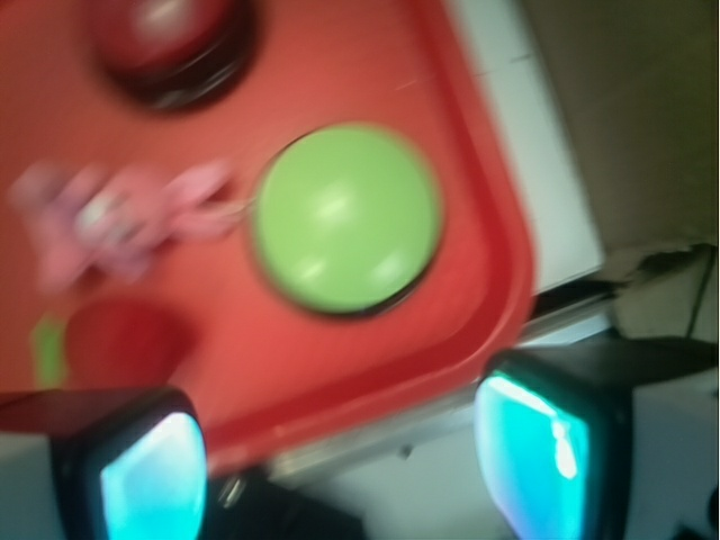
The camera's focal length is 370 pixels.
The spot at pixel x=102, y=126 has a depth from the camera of 18.3cm.
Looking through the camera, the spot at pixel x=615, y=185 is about 16.5cm away.
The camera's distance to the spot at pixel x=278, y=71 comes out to 18.2cm.
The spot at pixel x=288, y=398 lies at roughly 17.9cm from the camera.
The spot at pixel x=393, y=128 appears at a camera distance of 18.2cm.
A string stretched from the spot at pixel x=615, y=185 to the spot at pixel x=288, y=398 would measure 18.5cm.
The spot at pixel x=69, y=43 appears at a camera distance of 17.9cm.
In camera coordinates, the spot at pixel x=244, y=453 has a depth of 16.4cm.
